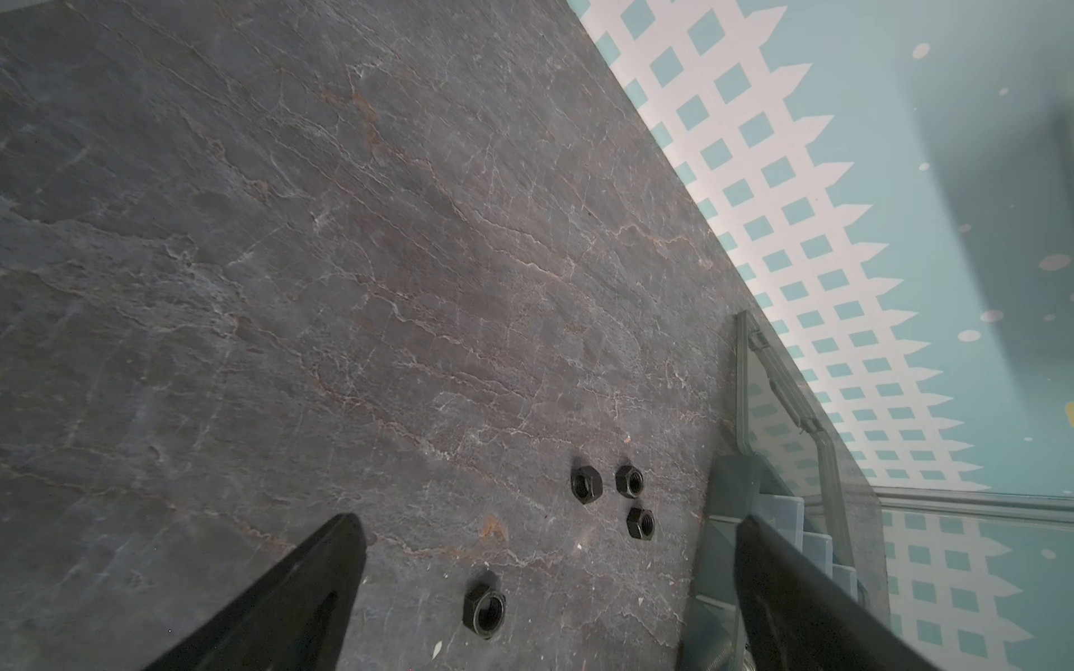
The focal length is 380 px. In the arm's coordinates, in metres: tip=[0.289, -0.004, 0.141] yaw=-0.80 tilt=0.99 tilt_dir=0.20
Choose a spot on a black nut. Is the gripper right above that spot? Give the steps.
Black nut: at (486, 604)
Going straight down, the gripper lands at: (375, 498)
Gap right in the picture ≈ 0.066 m
Gap up in the picture ≈ -0.056 m
Picture right, in the arm's axes = (cos(yaw), sin(yaw)) = (cos(-0.80), sin(-0.80)) = (0.697, -0.717)
Picture up, in the arm's axes = (-sin(yaw), cos(yaw)) = (0.717, 0.697)
Move = gap right × picture right + gap up × picture up = 0.066 × (0.697, -0.717) + (-0.056) × (0.717, 0.697) = (0.006, -0.086) m
Target = tip + move = (0.289, -0.004) + (0.006, -0.086) = (0.295, -0.090) m
Distance to move = √(0.006² + (-0.086)²) = 0.086 m
Lined up (within 0.02 m)? 0.086 ≥ 0.02, so no
